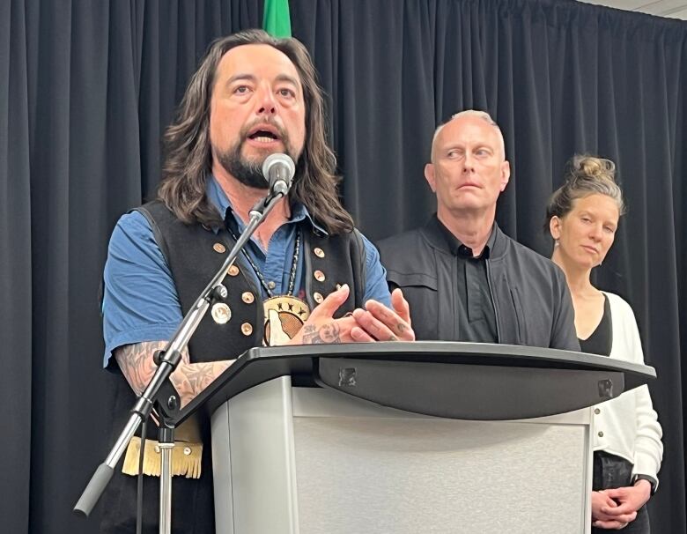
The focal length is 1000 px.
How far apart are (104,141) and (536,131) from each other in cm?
168

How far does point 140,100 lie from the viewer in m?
3.20

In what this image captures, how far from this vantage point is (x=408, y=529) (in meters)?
1.28

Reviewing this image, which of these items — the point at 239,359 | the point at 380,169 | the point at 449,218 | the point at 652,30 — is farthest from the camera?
the point at 652,30

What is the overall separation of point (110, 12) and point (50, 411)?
1270 mm

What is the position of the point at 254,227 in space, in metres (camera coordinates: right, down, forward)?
(-0.13, -0.06, 1.47)

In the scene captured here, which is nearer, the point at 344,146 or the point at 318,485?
the point at 318,485

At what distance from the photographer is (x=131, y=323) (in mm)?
1794

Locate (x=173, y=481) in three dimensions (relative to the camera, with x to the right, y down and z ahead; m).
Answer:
(-0.27, 0.34, 1.60)

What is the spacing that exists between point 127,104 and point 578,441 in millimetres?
2083

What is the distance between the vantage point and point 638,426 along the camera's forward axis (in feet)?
10.6

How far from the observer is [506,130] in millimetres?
3830

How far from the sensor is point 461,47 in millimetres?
3812

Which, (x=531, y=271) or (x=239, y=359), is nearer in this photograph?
(x=239, y=359)

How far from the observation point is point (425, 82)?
12.1 feet

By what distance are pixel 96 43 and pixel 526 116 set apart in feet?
5.47

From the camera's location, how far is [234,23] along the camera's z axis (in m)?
3.39

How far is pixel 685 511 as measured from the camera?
3.99m

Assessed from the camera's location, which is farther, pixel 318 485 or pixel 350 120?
pixel 350 120

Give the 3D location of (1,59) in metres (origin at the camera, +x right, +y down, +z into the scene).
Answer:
(-1.00, -0.61, 2.92)

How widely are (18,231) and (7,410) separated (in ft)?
1.67

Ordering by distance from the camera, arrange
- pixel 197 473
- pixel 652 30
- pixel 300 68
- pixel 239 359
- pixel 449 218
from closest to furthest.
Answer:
pixel 239 359
pixel 197 473
pixel 300 68
pixel 449 218
pixel 652 30

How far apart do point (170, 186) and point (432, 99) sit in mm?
1825
